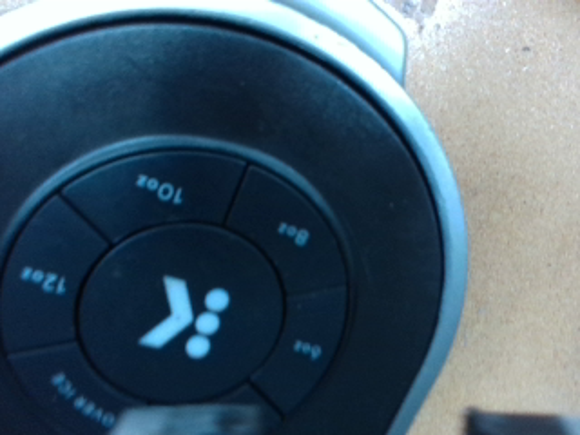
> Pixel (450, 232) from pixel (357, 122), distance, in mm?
31 millimeters
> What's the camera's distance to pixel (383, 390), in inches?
4.9 inches
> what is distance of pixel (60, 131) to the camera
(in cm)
9.2 centimeters
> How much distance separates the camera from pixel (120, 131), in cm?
9.4 centimeters
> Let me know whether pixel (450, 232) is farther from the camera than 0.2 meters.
no
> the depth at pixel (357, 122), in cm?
10.2 centimeters
